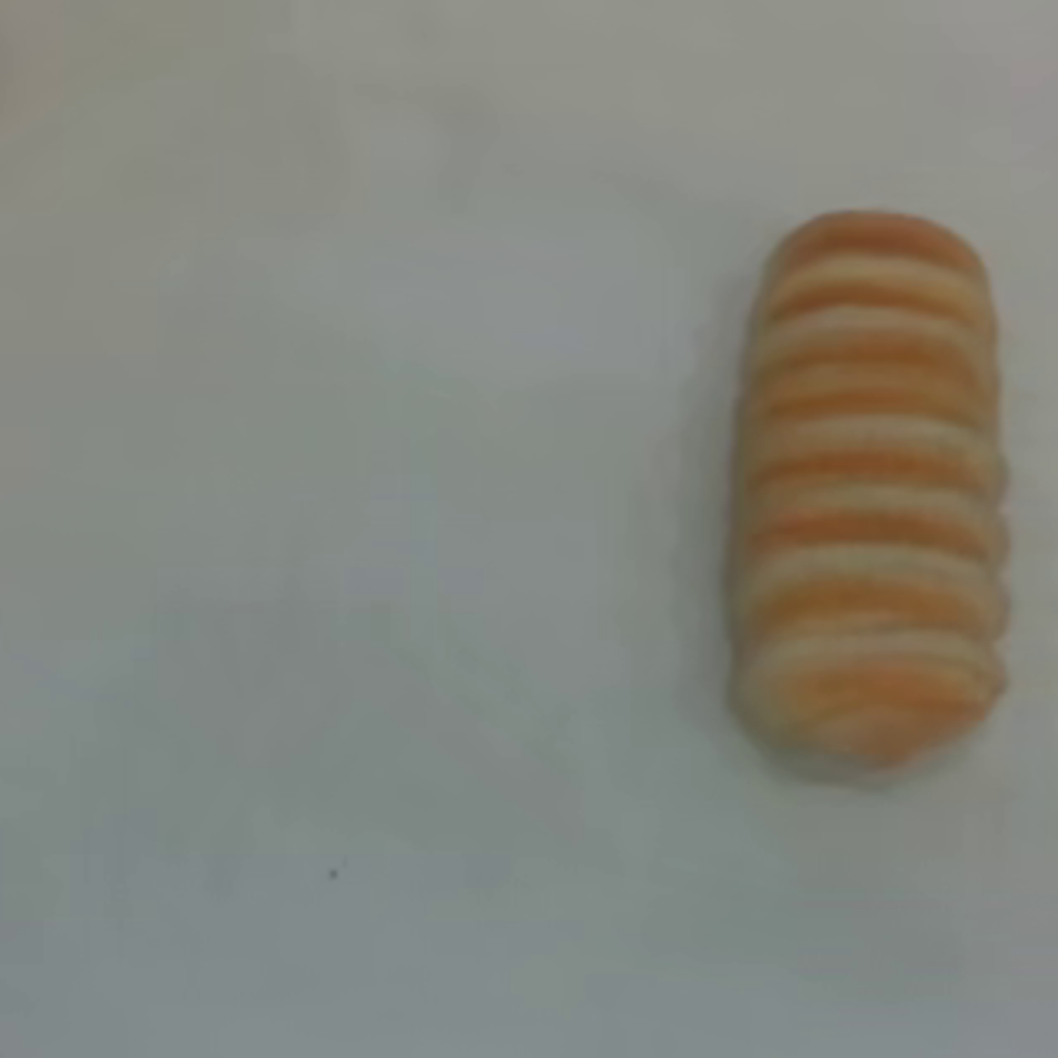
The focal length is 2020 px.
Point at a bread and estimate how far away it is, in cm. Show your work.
Location: (872, 475)
Opposite edges: (735, 492), (1002, 492)
Size in the image = 1002 - 735 = 267 px
True size ~ 6.1 cm
Distance from the camera = focal length * true size / size in the image = 2020 * 6.1 / 267 = 46.1 cm
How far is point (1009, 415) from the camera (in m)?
0.52
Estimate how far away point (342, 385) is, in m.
0.52
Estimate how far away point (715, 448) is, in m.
0.51
